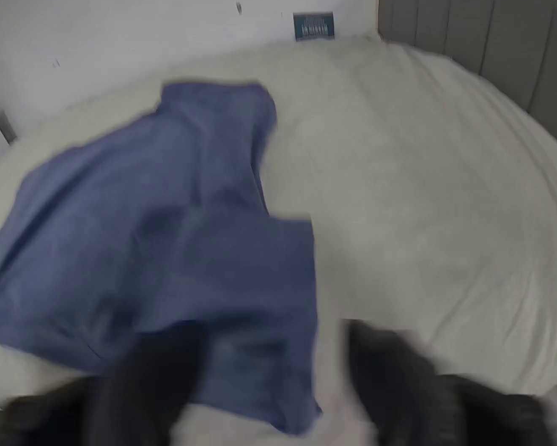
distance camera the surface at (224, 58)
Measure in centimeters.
69.5 cm
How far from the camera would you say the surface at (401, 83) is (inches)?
15.0 in
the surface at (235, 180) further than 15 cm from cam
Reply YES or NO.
YES
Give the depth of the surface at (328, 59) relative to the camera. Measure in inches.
20.3 in
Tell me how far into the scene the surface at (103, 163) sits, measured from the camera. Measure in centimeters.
32.4 cm
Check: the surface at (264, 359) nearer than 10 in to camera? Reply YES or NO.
YES
